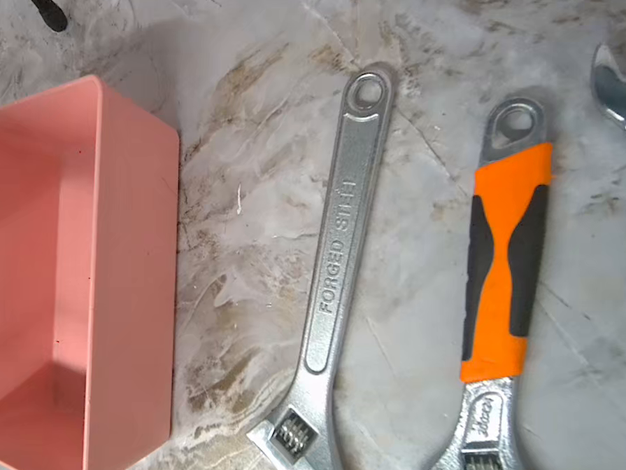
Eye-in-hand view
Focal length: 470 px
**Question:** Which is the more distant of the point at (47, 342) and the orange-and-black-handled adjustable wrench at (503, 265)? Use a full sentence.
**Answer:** When the point at (47, 342) and the orange-and-black-handled adjustable wrench at (503, 265) are compared by camera distance, the farther is the point at (47, 342).

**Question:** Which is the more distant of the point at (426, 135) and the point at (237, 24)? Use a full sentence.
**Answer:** For the point at (426, 135) versus the point at (237, 24), the deeper object is the point at (237, 24).

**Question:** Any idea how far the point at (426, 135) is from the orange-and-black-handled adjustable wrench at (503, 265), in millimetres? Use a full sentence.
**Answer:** The real-world distance between the point at (426, 135) and the orange-and-black-handled adjustable wrench at (503, 265) is approximately 72 mm.

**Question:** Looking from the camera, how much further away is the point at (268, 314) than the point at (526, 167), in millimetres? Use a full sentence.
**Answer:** How much farther the point at (268, 314) is than the point at (526, 167) from the camera: 56 mm.

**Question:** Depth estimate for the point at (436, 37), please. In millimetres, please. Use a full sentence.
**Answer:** From where the picture was taken, the point at (436, 37) is about 267 mm away.

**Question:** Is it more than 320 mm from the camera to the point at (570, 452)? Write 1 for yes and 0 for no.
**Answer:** 0

